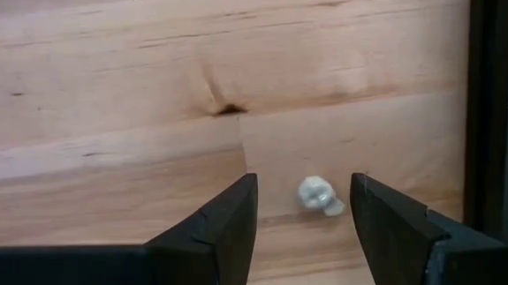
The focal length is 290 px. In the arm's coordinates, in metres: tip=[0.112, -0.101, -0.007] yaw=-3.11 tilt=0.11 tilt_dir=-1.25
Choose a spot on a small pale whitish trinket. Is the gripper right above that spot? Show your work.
Small pale whitish trinket: pixel (319, 196)
Where the gripper would land: (307, 178)
Error right in the picture ≈ 0.006 m
Error up in the picture ≈ -0.008 m
Picture right, in the arm's axes = (cos(yaw), sin(yaw)) = (cos(-3.11), sin(-3.11)) = (-1.000, -0.032)
Picture up, in the arm's axes = (-sin(yaw), cos(yaw)) = (0.032, -1.000)
Move = error right × picture right + error up × picture up = 0.006 × (-1.000, -0.032) + (-0.008) × (0.032, -1.000) = (-0.006, 0.008) m
Goal = tip + move = (0.112, -0.101) + (-0.006, 0.008) = (0.106, -0.093) m
Length of the move = √((-0.006)² + 0.008²) = 0.010 m
Lined up (within 0.02 m)? 0.010 < 0.02, so yes
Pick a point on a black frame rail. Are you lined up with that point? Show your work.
Black frame rail: pixel (496, 109)
Where the gripper would land: (307, 178)
Error right in the picture ≈ 0.066 m
Error up in the picture ≈ 0.029 m
Picture right, in the arm's axes = (cos(yaw), sin(yaw)) = (cos(-3.11), sin(-3.11)) = (-1.000, -0.032)
Picture up, in the arm's axes = (-sin(yaw), cos(yaw)) = (0.032, -1.000)
Move = error right × picture right + error up × picture up = 0.066 × (-1.000, -0.032) + 0.029 × (0.032, -1.000) = (-0.065, -0.031) m
Goal = tip + move = (0.112, -0.101) + (-0.065, -0.031) = (0.047, -0.132) m
Length of the move = √((-0.065)² + (-0.031)²) = 0.072 m
Lined up (within 0.02 m)? 0.072 ≥ 0.02, so no
